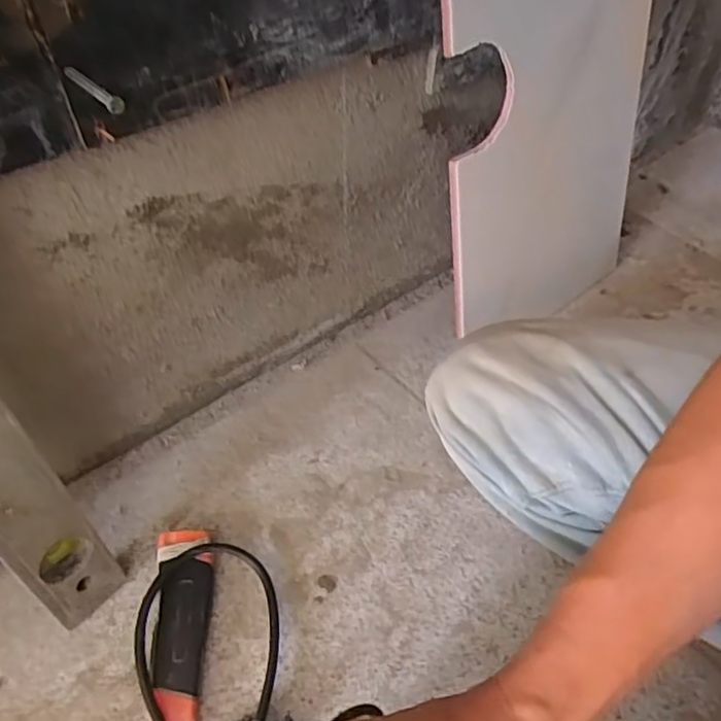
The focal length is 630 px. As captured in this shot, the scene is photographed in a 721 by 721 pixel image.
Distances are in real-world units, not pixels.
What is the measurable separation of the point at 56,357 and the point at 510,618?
14.03 inches

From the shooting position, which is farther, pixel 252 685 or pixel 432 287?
pixel 432 287

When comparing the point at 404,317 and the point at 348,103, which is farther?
the point at 404,317

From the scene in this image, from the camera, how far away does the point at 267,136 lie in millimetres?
421

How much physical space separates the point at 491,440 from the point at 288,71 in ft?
0.855

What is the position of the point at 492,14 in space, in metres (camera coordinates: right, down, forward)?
(0.087, -0.227, 0.414)

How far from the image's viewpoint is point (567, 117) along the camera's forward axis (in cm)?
53.6

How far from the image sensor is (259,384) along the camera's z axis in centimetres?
56.8

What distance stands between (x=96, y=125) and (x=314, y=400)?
0.974ft

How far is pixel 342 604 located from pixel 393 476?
0.111 m

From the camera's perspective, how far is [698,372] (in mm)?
363

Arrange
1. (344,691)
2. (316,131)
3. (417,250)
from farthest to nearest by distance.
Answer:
(417,250) → (316,131) → (344,691)

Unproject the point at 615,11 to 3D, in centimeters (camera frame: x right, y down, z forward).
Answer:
(20.3, -27.8, 50.2)

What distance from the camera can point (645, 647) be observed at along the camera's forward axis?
0.279m

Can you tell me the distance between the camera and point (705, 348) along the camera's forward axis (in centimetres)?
37.1

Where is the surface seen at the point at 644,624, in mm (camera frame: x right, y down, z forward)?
(126, 117, 280)

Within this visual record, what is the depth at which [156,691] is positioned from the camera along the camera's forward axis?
0.385 meters

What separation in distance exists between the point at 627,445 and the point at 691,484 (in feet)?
0.229

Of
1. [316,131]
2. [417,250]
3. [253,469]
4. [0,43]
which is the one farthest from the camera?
[417,250]

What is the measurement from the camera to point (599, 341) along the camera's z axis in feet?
1.287

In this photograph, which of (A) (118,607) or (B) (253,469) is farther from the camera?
(B) (253,469)

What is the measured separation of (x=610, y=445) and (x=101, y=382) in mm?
346

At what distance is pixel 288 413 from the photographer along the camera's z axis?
0.546 metres
